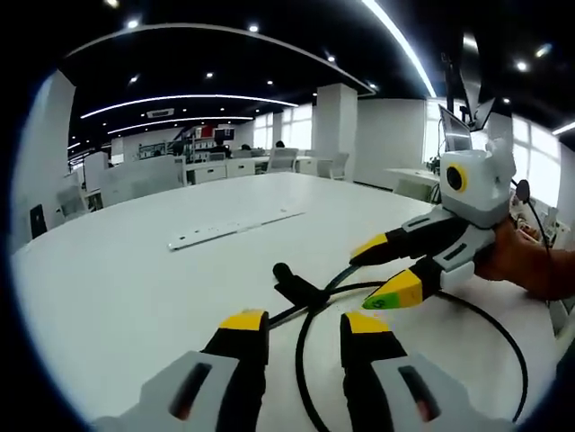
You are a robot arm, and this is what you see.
Query: closest to cam between point (423, 307) and point (222, 116)?
Result: Point (423, 307), I think.
Query: Is point (267, 123) nearer the camera than point (408, 265), or is it the reverse?
Result: That would be point (408, 265).
Query: Tell me the distance from the viewpoint to point (163, 285).
Result: I'd estimate 0.18 m.
Query: So how far away from us is point (389, 134) in this picture?
Result: Roughly 4.25 m from the viewpoint.
Query: what is distance between point (222, 116) and point (408, 265)
Result: Around 7.12 m, point to point.
Query: Distance of point (155, 147) from the lens?
Result: The depth is 4.61 m.
